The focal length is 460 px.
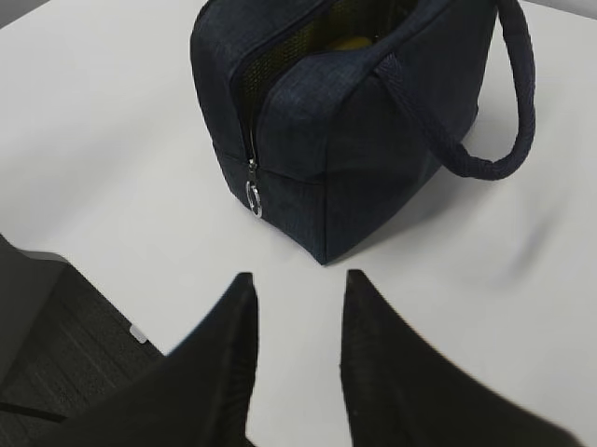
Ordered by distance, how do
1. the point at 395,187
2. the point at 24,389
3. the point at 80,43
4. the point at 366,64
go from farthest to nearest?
the point at 24,389 → the point at 80,43 → the point at 395,187 → the point at 366,64

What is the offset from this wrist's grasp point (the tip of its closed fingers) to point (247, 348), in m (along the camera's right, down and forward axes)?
(-0.010, 0.006, -0.021)

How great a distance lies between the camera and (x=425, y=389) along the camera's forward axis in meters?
0.069

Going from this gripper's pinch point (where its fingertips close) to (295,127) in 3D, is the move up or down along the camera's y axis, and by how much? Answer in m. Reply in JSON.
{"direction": "up", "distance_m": 0.074}

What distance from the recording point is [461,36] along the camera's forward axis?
29.8 cm

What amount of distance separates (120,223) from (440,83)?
326mm

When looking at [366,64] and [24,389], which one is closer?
[366,64]

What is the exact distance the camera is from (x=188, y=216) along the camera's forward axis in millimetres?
450

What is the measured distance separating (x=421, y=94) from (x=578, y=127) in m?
0.265

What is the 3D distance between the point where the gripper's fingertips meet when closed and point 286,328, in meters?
0.257

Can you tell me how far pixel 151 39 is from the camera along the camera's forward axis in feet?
2.149

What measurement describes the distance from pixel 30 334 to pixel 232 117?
120.6 centimetres

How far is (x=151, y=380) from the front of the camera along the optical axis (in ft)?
0.238

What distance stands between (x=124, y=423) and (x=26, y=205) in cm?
50.9

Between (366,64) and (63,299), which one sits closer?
(366,64)

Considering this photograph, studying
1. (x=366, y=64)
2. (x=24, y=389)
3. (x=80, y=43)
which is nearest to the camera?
(x=366, y=64)

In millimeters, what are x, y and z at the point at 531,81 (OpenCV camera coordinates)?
(152, -82, 303)

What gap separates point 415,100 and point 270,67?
95 mm

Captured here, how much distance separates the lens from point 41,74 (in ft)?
2.099

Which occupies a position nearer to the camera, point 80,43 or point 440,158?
point 440,158

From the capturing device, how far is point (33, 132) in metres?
0.564

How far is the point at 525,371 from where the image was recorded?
32.2cm

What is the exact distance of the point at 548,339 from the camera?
0.332 meters

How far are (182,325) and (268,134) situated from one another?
0.184 metres

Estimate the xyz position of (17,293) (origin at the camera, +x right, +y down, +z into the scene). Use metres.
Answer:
(-0.724, 0.224, 1.180)

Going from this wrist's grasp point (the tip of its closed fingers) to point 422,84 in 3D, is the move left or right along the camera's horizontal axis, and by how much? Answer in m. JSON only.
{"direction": "right", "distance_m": 0.077}

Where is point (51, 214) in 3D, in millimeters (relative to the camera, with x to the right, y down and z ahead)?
(-258, 9, 478)
